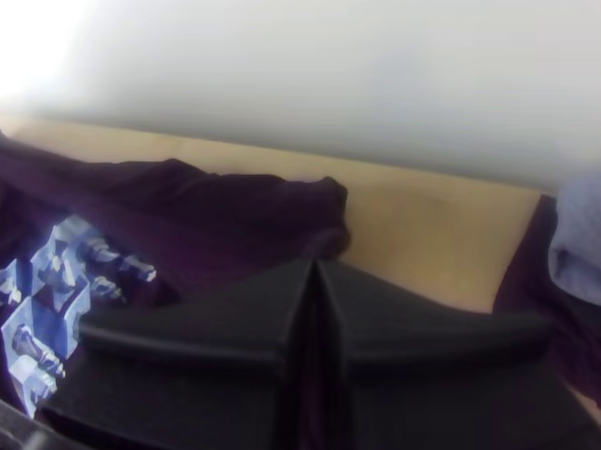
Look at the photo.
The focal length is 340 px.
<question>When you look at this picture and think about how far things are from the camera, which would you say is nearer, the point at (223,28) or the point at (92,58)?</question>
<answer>the point at (223,28)</answer>
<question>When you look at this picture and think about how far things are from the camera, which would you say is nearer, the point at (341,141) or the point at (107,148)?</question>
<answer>the point at (107,148)</answer>
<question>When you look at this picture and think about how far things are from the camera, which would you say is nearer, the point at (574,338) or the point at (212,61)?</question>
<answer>the point at (574,338)</answer>
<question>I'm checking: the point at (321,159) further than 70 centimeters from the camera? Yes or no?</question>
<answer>no</answer>
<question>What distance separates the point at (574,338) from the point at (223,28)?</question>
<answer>about 48.1 centimeters</answer>
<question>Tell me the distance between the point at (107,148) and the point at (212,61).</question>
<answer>about 18.1 centimeters</answer>
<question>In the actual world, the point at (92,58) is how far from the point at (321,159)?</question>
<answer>about 43.7 centimeters</answer>
